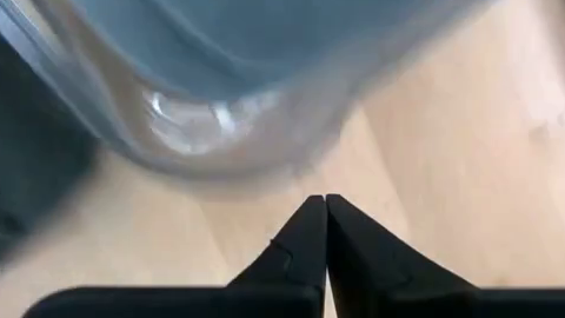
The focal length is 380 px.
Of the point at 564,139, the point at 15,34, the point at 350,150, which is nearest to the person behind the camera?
the point at 15,34

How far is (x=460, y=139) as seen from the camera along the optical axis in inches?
8.68

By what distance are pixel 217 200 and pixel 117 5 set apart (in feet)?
0.33

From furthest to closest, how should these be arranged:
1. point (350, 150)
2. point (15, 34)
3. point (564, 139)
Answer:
point (564, 139)
point (350, 150)
point (15, 34)

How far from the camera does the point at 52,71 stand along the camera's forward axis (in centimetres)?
16.2

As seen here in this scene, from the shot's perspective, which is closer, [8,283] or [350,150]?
[8,283]

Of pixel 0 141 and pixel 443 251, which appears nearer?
pixel 0 141

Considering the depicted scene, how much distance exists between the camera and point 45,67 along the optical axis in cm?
16.2

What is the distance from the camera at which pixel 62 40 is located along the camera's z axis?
16.3 cm

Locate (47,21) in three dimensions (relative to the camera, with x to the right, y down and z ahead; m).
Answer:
(-0.101, -0.059, 0.161)

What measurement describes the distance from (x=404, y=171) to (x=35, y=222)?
0.18 m

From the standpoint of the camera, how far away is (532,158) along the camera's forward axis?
23.5 centimetres

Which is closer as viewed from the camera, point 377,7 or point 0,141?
point 0,141

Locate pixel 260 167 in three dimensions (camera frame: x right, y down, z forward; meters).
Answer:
(-0.011, 0.004, 0.189)

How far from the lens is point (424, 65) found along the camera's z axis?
21.3 centimetres

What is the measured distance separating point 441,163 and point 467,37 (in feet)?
0.25

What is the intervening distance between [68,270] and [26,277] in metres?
0.02

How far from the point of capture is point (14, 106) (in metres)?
0.16

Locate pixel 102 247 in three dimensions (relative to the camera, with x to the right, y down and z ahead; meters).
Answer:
(-0.080, 0.039, 0.170)

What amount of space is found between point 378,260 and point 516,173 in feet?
0.68

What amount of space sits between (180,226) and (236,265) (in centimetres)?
3.3

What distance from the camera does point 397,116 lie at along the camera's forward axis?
209mm

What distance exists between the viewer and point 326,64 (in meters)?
0.20
